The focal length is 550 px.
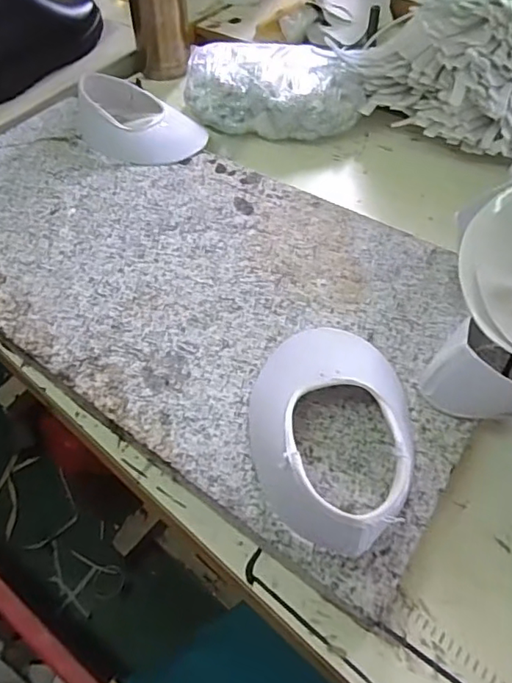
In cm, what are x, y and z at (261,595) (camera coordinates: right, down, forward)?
(0.2, 15.2, 36.6)

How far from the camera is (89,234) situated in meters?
0.52

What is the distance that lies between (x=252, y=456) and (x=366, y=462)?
76 millimetres

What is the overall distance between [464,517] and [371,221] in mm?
266

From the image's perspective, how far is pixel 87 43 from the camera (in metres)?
0.75

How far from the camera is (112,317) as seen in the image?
458 millimetres

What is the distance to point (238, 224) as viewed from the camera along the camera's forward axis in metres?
0.52

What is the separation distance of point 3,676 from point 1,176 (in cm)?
70.2

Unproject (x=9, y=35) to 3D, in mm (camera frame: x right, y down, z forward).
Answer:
(-331, -409, 664)

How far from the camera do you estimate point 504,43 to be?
0.55 meters

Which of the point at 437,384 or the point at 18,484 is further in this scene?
the point at 18,484

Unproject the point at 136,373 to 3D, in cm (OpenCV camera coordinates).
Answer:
(-9.3, 2.2, 42.6)

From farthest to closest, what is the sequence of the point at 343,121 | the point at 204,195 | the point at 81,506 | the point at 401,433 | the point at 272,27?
the point at 81,506, the point at 272,27, the point at 343,121, the point at 204,195, the point at 401,433

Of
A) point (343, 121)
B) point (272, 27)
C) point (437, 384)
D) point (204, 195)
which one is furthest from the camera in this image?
point (272, 27)

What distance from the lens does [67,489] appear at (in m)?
1.14

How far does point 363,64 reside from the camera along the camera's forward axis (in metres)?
0.62

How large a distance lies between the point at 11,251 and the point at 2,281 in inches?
1.57

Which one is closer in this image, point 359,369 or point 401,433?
point 401,433

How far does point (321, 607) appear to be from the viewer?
14.18 inches

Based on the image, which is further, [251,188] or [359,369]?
[251,188]

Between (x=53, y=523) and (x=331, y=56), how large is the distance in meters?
0.98

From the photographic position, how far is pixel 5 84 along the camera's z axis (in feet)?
2.33

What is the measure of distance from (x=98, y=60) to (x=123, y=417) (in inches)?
22.79
